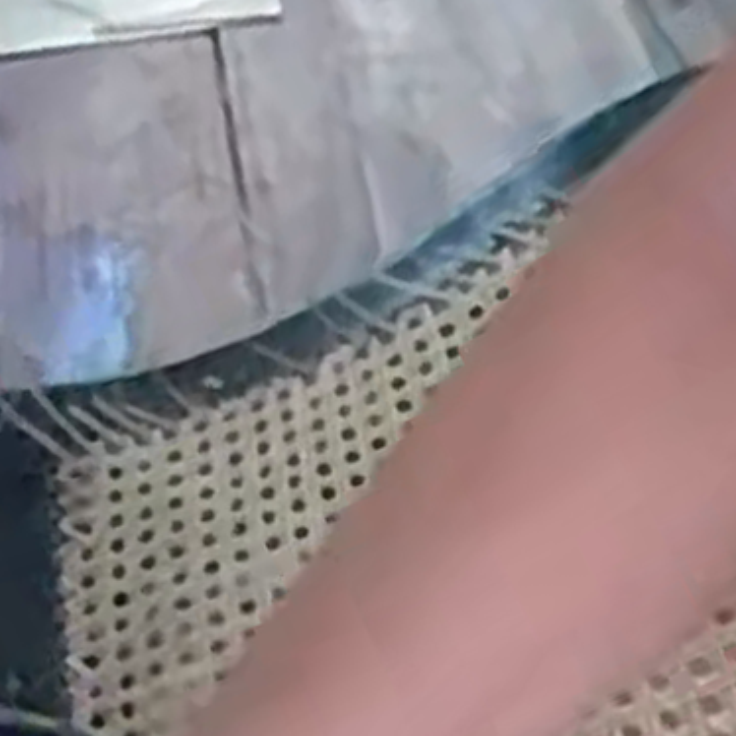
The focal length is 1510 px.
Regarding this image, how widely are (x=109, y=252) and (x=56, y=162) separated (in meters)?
0.152

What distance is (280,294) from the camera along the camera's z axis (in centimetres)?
171.1

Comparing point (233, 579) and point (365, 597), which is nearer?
point (365, 597)

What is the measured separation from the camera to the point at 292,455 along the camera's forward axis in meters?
0.585

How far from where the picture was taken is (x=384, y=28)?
2.016 m

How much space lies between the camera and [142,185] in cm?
179.6

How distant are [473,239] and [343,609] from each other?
273 mm

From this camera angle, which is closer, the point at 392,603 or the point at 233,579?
the point at 392,603

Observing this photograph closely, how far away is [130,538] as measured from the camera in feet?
1.921

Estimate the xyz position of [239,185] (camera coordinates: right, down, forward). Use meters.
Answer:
(-0.152, -0.212, 1.797)

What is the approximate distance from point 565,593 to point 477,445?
3.8 cm

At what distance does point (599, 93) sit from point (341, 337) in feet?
4.717

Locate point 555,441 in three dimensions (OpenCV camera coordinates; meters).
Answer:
(0.040, 0.016, 0.323)

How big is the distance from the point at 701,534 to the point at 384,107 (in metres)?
1.599

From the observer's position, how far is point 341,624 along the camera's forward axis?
0.343 metres

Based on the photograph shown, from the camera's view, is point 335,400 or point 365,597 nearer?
point 365,597

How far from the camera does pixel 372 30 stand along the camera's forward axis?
2005mm

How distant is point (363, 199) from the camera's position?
179.0 cm

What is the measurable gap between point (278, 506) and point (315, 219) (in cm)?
122.8

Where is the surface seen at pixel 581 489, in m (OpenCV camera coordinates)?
(0.045, 0.026, 0.324)

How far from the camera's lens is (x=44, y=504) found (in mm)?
601
